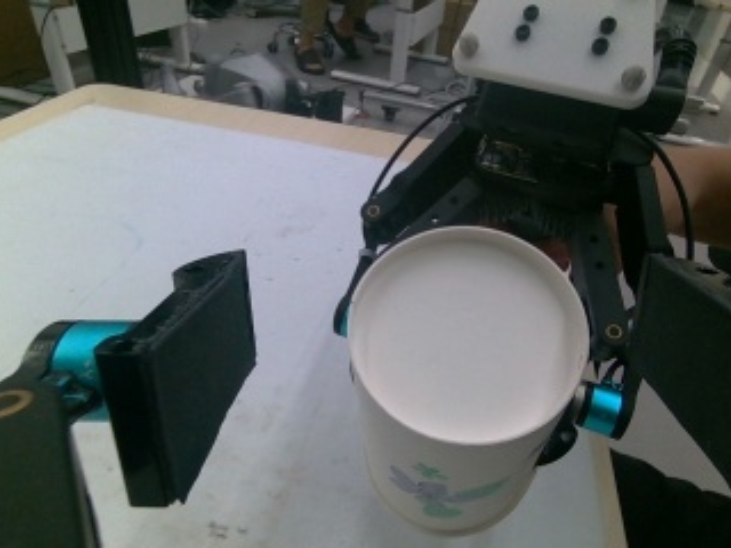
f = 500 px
Which one is closer to the lens, pixel 259,92 or pixel 357,174, in this image? Answer: Pixel 357,174
How much extra depth does pixel 94,218 have over pixel 323,503? A rough figure will do. Answer: Roughly 16 centimetres
How far does the camera sit from pixel 723,389? A rough figure will do. Answer: Roughly 7 centimetres
Can you tell how far pixel 396,46 is from the camera? A rough figure will do. Answer: Roughly 252 centimetres
Give me the range from the camera to pixel 21,174. A rough figure will do. Answer: Roughly 42 centimetres
